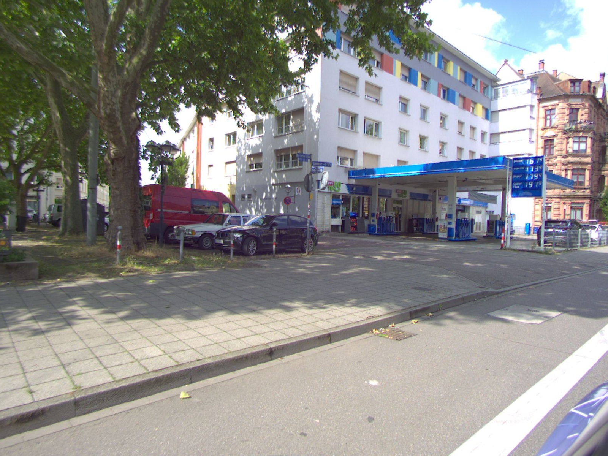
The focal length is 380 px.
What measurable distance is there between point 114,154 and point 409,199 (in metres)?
30.4

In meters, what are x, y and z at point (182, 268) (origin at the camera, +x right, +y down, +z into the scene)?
(-2.89, 0.91, 8.76)

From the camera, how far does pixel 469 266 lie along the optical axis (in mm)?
12133

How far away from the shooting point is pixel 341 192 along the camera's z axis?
2928cm

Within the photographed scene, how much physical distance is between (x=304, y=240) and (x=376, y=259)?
9.03 ft

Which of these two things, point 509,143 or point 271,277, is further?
point 509,143

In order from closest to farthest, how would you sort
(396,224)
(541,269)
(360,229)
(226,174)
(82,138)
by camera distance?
(541,269)
(82,138)
(360,229)
(396,224)
(226,174)

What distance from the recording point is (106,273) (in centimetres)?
778

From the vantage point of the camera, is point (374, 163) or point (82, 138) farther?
point (374, 163)

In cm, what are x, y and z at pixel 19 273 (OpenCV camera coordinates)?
(-525, 82, 664)

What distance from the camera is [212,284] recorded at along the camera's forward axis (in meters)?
7.30

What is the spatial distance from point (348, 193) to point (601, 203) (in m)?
38.4

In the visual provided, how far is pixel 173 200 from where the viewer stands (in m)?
15.9

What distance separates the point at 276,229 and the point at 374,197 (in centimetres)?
1961

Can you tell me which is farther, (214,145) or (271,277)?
(214,145)

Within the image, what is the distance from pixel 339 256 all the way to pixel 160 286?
285 inches

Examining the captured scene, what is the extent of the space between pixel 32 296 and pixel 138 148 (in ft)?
20.4

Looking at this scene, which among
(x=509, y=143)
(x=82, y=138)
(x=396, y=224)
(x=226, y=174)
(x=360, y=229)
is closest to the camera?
(x=82, y=138)

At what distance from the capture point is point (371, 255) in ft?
47.4

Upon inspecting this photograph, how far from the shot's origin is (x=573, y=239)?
19.9 m

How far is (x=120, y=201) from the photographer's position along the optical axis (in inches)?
408

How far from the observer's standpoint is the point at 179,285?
7.03 m

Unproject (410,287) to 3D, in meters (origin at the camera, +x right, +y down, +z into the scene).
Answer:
(2.29, 1.22, 8.31)
